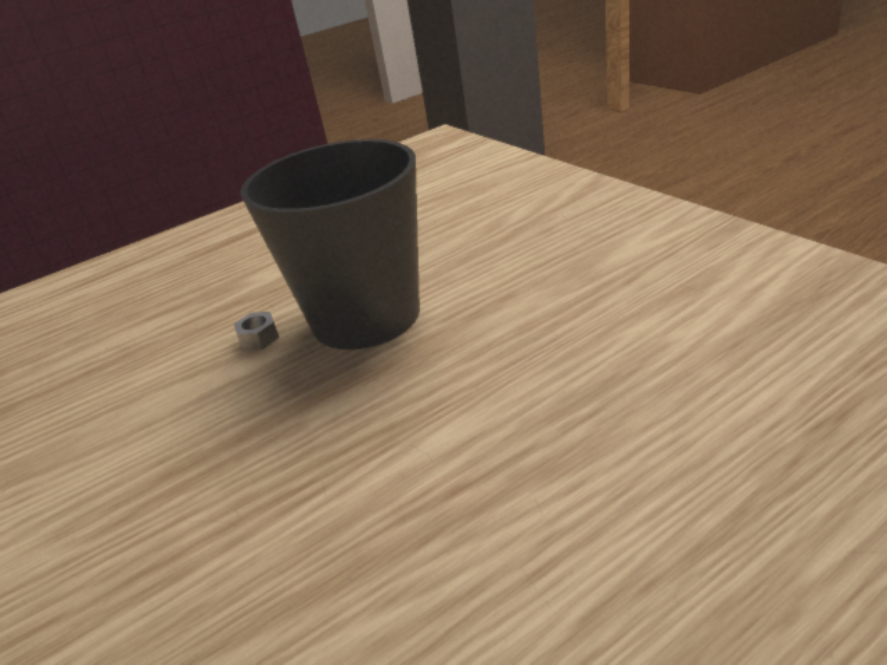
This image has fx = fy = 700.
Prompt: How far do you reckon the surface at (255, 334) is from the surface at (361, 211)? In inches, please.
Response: 3.8

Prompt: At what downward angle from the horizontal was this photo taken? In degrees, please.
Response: 34

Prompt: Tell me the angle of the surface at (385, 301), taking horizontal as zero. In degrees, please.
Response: 81

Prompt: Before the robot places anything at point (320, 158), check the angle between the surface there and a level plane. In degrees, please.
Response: 81

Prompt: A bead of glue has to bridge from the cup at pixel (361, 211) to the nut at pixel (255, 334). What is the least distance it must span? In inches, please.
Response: 0.6

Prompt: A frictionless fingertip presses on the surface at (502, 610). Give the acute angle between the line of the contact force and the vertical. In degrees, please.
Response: 0

